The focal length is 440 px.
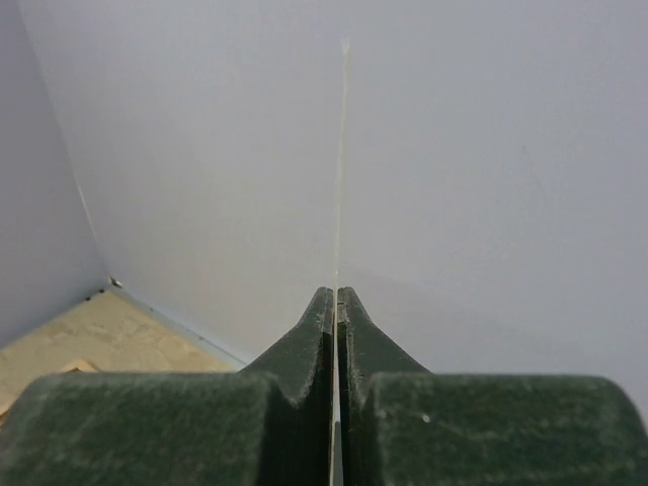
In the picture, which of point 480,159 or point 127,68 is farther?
point 127,68

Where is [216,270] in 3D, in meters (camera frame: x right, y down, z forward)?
(-0.158, 0.041, 0.654)

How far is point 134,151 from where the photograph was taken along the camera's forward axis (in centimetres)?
65.5

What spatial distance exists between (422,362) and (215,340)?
41.4cm

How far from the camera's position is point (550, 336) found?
36.3 cm

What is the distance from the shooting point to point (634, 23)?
0.830 ft

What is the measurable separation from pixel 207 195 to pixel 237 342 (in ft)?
0.837

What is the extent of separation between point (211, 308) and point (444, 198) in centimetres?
46.6

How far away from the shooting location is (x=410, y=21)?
1.090 ft

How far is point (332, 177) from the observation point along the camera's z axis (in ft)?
1.446

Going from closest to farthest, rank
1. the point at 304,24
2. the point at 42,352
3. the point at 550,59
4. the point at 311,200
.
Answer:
the point at 550,59 < the point at 304,24 < the point at 311,200 < the point at 42,352

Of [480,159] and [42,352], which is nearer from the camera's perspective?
[480,159]

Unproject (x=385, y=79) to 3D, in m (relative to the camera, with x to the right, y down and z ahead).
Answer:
(0.051, -0.135, 0.364)

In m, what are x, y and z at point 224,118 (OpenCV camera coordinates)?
(-0.112, -0.140, 0.504)

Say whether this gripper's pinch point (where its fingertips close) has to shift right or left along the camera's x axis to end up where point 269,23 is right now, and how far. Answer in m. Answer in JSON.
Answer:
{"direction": "left", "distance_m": 0.054}

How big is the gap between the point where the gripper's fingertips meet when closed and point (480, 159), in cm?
24.1

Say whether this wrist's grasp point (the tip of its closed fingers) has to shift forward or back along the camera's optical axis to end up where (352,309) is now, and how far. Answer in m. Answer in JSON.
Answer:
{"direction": "back", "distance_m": 0.032}

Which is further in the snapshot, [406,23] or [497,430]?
[406,23]

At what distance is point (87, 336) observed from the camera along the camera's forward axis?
2.573 ft

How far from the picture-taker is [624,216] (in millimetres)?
294

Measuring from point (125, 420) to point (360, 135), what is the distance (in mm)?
388

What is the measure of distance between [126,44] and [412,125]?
1.323 ft

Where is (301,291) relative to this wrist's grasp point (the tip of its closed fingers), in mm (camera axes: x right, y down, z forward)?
(-33, 44, 414)

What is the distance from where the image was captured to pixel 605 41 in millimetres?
264

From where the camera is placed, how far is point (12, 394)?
0.680 meters

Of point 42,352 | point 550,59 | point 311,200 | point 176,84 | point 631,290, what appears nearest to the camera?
point 550,59

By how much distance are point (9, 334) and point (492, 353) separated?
84.4 centimetres
